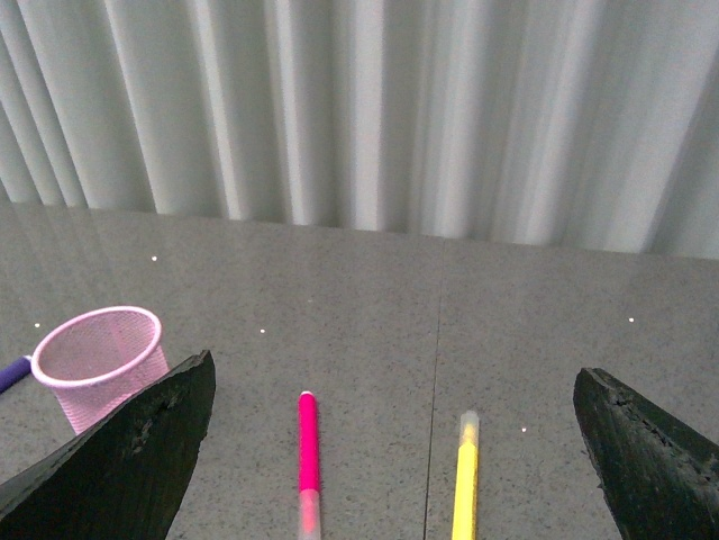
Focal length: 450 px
sensor-to-pixel (233, 248) distance:
64.7 cm.
nearer to lens (pixel (290, 518) / pixel (179, 104)):
Pixel (290, 518).
pixel (481, 284) distance from viewpoint:
56.8 cm.
dist pixel (144, 237) to pixel (290, 518):
51.0 cm.
